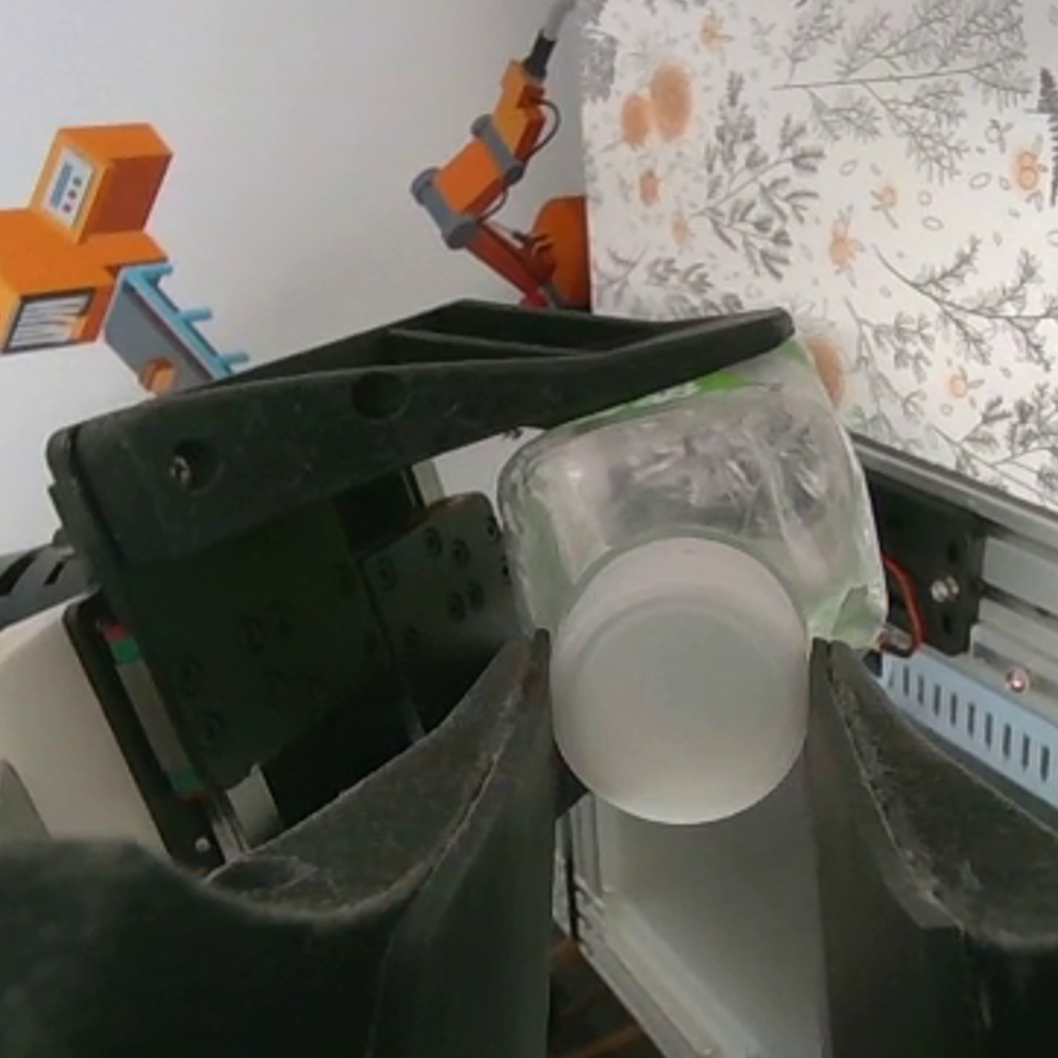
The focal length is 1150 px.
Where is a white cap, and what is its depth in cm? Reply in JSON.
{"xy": [682, 647], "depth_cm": 13.2}
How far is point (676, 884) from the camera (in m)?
0.863
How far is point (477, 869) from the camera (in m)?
0.086
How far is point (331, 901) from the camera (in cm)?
6.7
